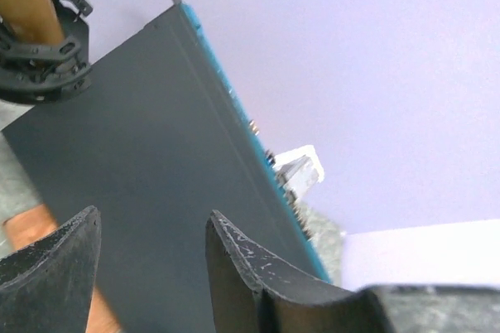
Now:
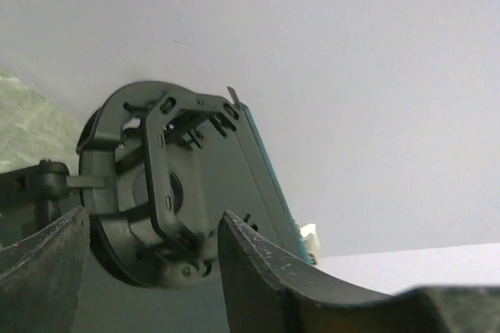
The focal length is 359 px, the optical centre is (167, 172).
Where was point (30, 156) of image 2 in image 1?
hidden
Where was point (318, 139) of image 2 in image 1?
[329, 64]
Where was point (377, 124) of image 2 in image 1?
[391, 35]
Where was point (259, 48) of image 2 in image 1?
out of view
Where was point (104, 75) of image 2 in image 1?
[107, 16]
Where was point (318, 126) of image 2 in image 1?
[323, 47]
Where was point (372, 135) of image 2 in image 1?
[391, 51]
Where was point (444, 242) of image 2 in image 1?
out of view
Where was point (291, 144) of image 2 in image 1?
[303, 73]
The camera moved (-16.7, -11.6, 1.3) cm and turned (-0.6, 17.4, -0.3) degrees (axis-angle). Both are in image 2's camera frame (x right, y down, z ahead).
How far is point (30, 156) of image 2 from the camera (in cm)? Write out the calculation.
In image 1: hidden, so can't triangulate
Estimated depth ≈ 47.2 cm
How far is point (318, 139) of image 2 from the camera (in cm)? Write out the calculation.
In image 1: (329, 64)
Lens distortion: small
Corrected for the turn = (329, 64) rotated by (0.6, -17.4, 0.3) degrees = (211, 69)
Shift in x = 211 - 318 = -107 px
Pixels from centre = 211 - 167 = 44 px
Depth = (focal length * move right - pixels from centre * move ahead) / shift = (359 * (-16.7) - 44 * 1.3) / (-107) = (-5995.3 - 57.2) / (-107) = -6052.5 / (-107) = 56.6 cm
